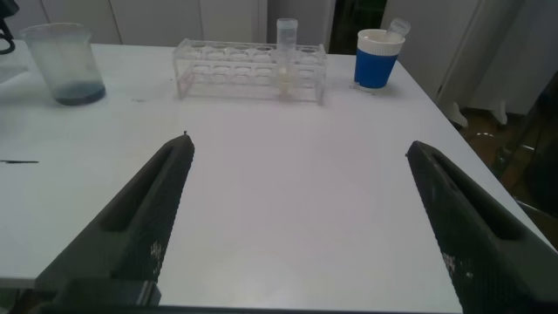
- Which one's further back, the spot at (88, 19) or the spot at (243, 47)? Reply in plain English.
- The spot at (88, 19) is the more distant one.
- Report the point-to-point distance between the spot at (17, 206) and the spot at (459, 286). A rough figure will do. Reply in plain English.
- Estimated: 373 millimetres.
- From the camera, how far is the spot at (532, 175)? A rough figure will do. Reply in plain English.
- About 1288 millimetres from the camera.
- Could you estimate how far the spot at (17, 206) is from the camera? A rough figure will do. Reply in plain English.
- It's 282 millimetres away.
